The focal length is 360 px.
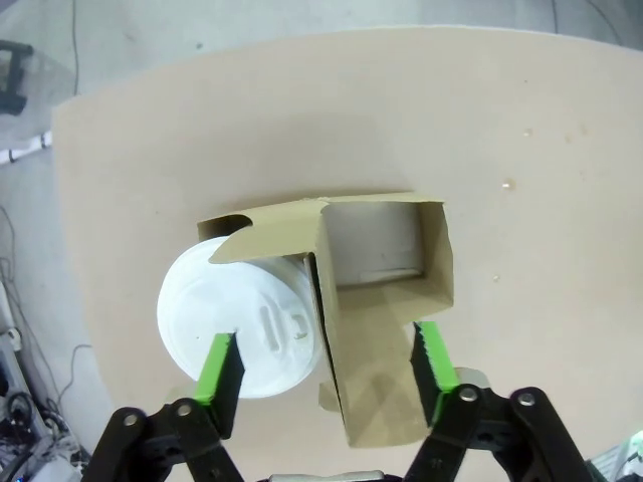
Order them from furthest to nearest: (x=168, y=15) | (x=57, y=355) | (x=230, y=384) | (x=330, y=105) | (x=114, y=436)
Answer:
(x=57, y=355) → (x=168, y=15) → (x=330, y=105) → (x=230, y=384) → (x=114, y=436)

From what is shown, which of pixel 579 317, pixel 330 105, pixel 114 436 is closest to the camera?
pixel 114 436

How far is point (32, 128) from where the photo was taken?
44.78 inches

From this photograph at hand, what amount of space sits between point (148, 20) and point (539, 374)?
1.53m

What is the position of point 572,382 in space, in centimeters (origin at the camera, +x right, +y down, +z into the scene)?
(32.2, 17.4, 36.7)

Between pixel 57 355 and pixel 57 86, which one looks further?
pixel 57 355

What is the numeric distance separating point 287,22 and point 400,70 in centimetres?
98.9

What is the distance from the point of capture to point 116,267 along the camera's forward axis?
0.35m

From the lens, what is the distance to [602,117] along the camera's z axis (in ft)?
1.03

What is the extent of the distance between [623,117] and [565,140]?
0.369 feet

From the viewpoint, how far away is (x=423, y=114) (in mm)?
321

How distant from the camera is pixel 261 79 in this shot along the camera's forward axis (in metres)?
0.32

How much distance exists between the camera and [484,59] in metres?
0.31

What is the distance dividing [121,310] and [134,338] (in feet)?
0.11

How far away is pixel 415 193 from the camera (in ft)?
1.09

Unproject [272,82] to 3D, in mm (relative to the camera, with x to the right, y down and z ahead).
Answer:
(-46, -154, 318)

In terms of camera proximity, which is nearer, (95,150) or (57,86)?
(95,150)

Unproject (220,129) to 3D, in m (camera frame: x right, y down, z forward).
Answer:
(-0.096, -0.112, 0.326)

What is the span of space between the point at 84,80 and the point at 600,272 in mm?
1625

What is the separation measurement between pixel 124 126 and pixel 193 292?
0.783ft

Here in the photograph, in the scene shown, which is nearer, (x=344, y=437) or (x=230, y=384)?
(x=230, y=384)

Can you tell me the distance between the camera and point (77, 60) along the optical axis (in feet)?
3.60

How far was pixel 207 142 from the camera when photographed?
1.076 ft
